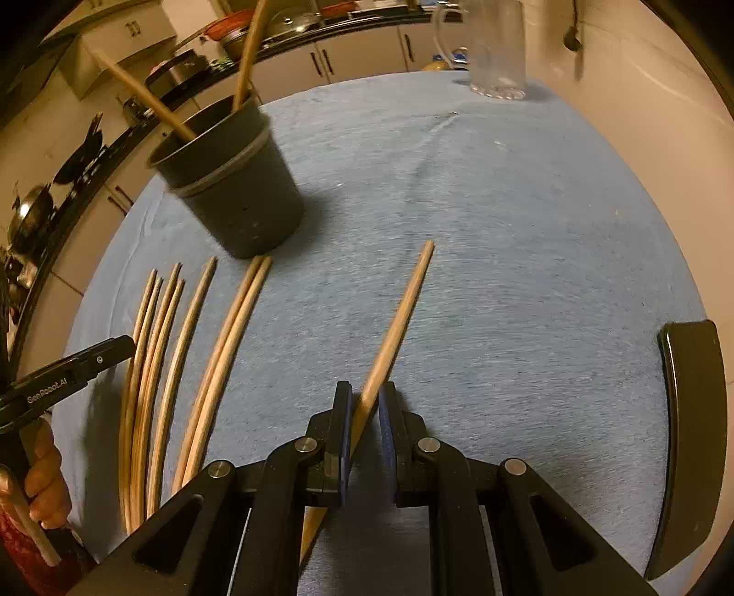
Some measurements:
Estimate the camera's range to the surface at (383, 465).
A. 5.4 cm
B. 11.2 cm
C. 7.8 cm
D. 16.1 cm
B. 11.2 cm
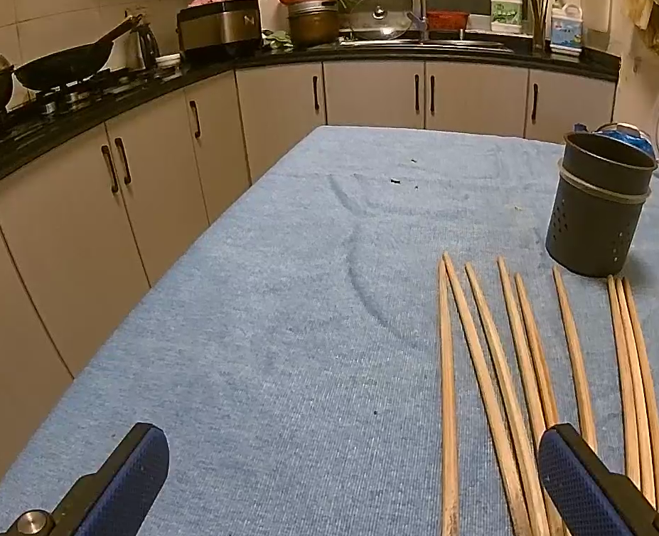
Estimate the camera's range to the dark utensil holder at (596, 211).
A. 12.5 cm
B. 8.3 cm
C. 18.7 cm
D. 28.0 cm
D. 28.0 cm
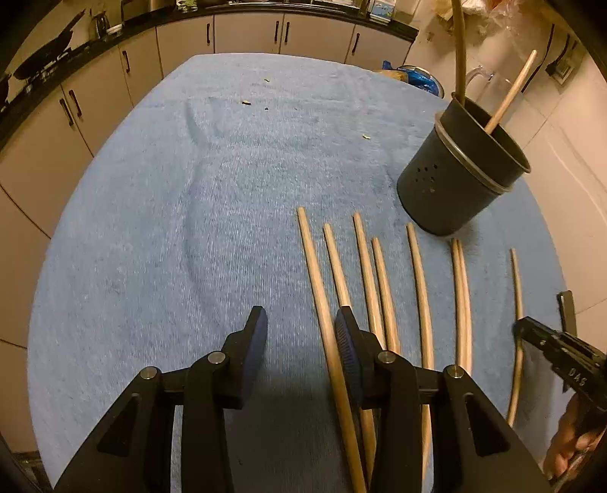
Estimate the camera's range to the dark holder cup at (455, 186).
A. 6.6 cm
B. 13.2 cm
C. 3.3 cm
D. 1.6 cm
B. 13.2 cm
